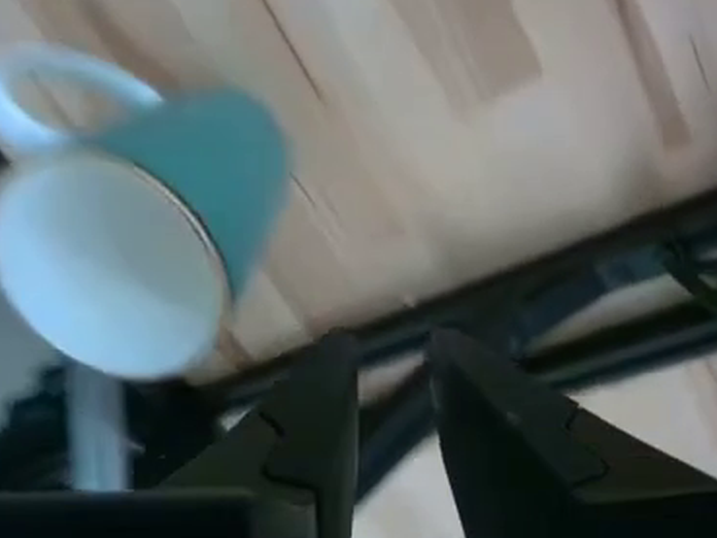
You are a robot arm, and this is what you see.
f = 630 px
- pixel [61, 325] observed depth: 24 centimeters
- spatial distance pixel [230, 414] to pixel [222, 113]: 21 centimeters
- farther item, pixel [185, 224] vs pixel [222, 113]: Pixel [222, 113]
